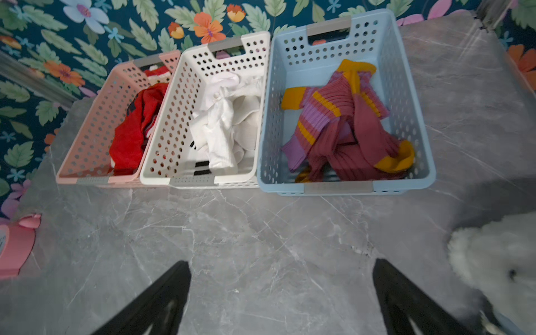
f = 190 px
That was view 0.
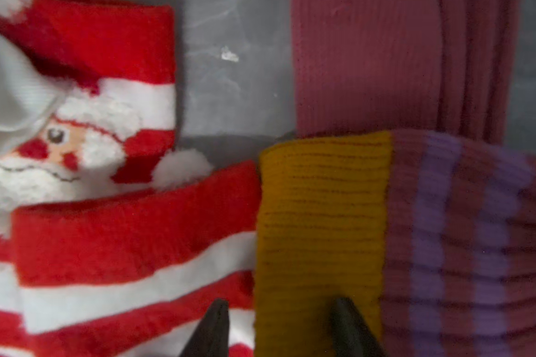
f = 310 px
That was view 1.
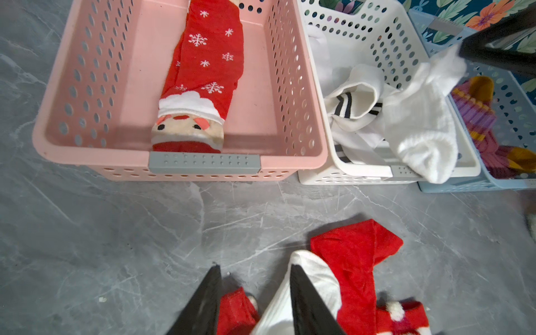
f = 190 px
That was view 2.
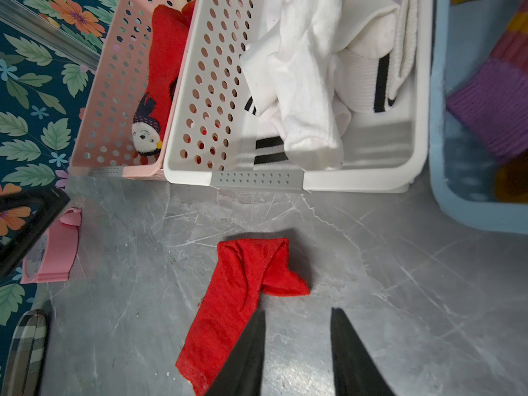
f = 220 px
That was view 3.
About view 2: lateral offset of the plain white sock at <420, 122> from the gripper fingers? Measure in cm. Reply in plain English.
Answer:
Close to 17.1 centimeters right.
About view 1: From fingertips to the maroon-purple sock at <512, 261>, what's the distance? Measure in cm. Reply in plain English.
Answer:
About 7.4 centimeters from the maroon-purple sock at <512, 261>.
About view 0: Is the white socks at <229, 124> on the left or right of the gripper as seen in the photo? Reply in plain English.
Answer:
Left for the white socks at <229, 124>.
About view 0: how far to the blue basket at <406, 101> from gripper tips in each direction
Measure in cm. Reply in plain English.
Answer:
Head 18.2 centimeters right, 4.2 centimeters up and 21.4 centimeters forward.
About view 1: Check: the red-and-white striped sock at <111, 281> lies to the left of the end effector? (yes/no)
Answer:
yes
